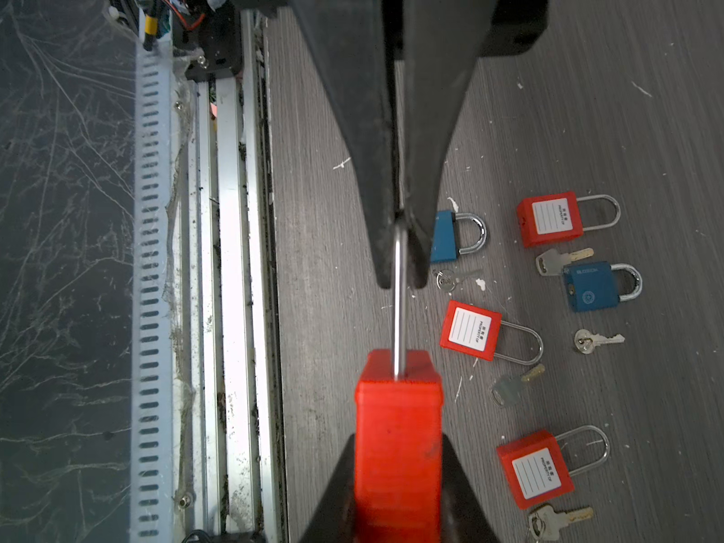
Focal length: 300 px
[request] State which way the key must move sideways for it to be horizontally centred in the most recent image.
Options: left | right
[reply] left
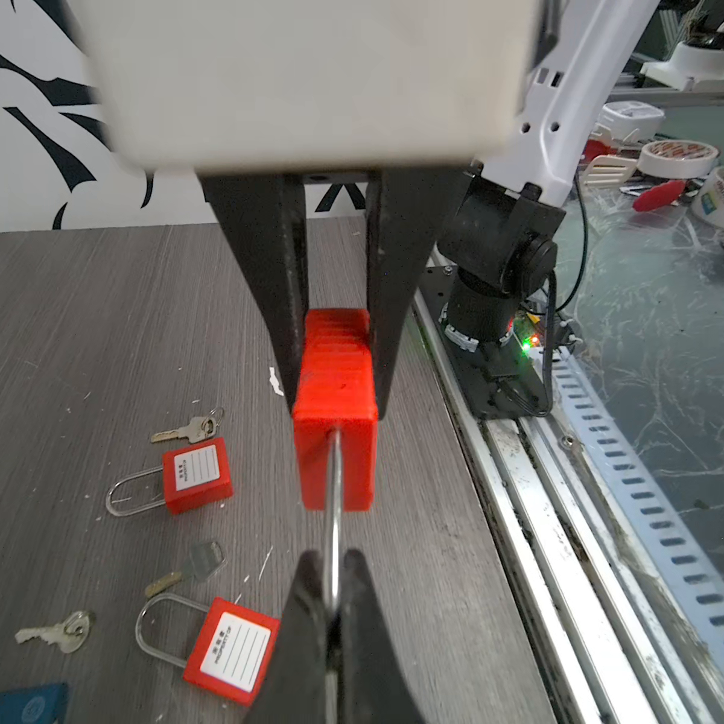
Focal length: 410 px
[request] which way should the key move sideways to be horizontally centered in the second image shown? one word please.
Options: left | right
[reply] right
